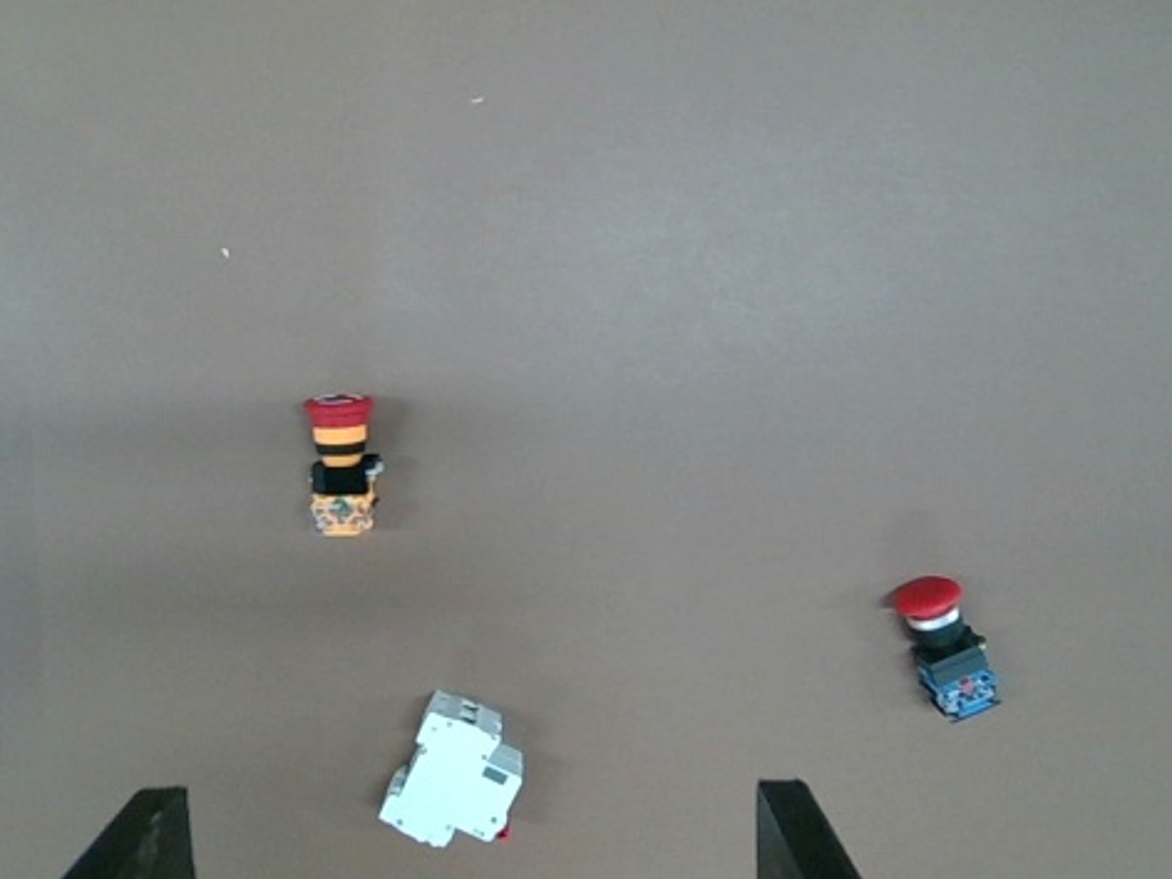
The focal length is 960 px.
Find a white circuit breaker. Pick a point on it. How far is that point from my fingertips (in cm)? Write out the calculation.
Where the fingertips would meet: at (473, 800), depth: about 16.4 cm
White circuit breaker: at (458, 783), depth: about 55.5 cm
Forward = object depth - fingertip depth = 55.5 - 16.4 = 39.1 cm
Right of the fingertips: about -3.5 cm
Down from the fingertips: about 13.3 cm
Distance = sqrt(forward^2 + right^2 + down^2) = sqrt(39.1^2 + (-3.5)^2 + 13.3^2) = 41.4 cm
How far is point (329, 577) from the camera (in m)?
0.575
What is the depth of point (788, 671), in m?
0.583
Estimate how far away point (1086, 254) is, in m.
0.548
